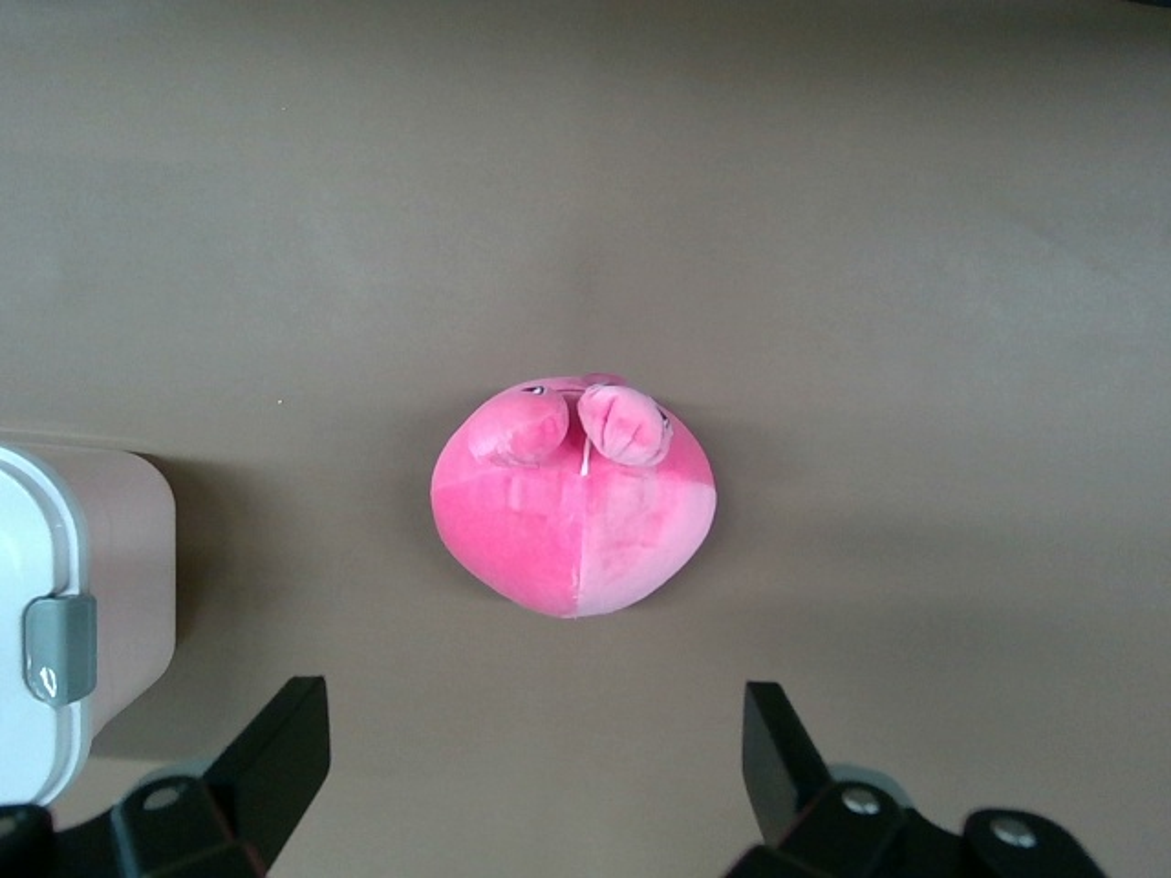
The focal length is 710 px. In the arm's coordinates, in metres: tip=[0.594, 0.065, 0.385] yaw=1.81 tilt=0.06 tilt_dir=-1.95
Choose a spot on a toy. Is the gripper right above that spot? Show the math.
Toy: pixel (575, 489)
Spot straight below the gripper: (589, 510)
Error right in the image: about -0.008 m
Error up in the image: about 0.013 m
Image right, in the arm's axes = (cos(yaw), sin(yaw)) = (cos(1.81), sin(1.81)) = (-0.237, 0.972)
Image up, in the arm's axes = (-sin(yaw), cos(yaw)) = (-0.972, -0.237)
Move = error right * image right + error up * image up = -0.008 * (-0.237, 0.972) + 0.013 * (-0.972, -0.237) = (-0.011, -0.011) m
New position = tip + move = (0.594, 0.065) + (-0.011, -0.011) = (0.583, 0.054) m
Distance to move = sqrt((-0.011)^2 + (-0.011)^2) = 0.016 m
Lined up (within 0.02 m)? 0.016 < 0.02, so yes
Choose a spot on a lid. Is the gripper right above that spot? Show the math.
Lid: pixel (46, 608)
Spot straight below the gripper: (589, 510)
Error right in the image: about -0.320 m
Error up in the image: about -0.053 m
Image right, in the arm's axes = (cos(yaw), sin(yaw)) = (cos(1.81), sin(1.81)) = (-0.237, 0.972)
Image up, in the arm's axes = (-sin(yaw), cos(yaw)) = (-0.972, -0.237)
Move = error right * image right + error up * image up = -0.320 * (-0.237, 0.972) + (-0.053) * (-0.972, -0.237) = (0.127, -0.298) m
New position = tip + move = (0.594, 0.065) + (0.127, -0.298) = (0.721, -0.233) m
Distance to move = sqrt(0.127^2 + (-0.298)^2) = 0.324 m
Lined up (within 0.02 m)? 0.324 >= 0.02, so no
